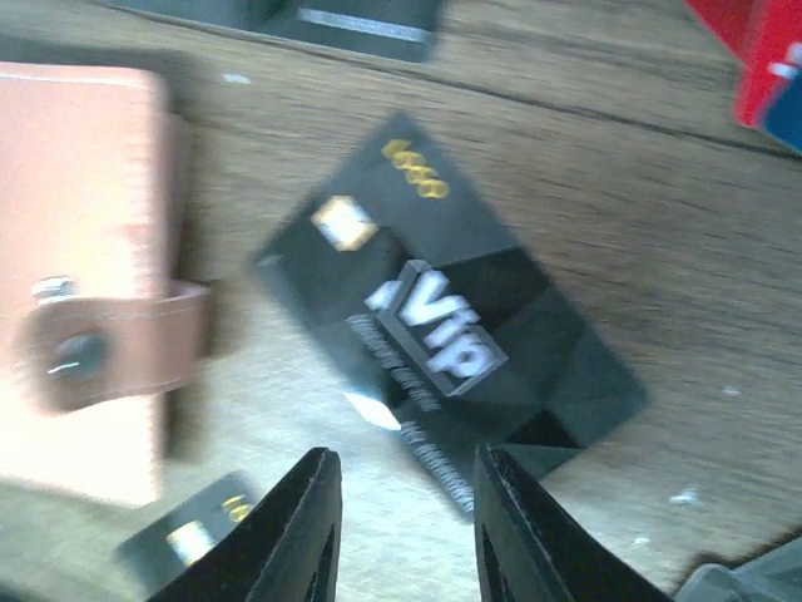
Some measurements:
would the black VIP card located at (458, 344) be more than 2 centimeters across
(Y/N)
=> Y.
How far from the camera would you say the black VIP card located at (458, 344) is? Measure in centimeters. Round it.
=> 11 centimeters.
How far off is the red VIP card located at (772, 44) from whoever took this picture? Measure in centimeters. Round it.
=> 9 centimeters.
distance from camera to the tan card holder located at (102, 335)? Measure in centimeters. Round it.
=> 10 centimeters.
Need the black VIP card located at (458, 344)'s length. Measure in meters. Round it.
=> 0.09 meters.
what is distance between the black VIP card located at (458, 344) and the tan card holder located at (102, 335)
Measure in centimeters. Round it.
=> 8 centimeters.
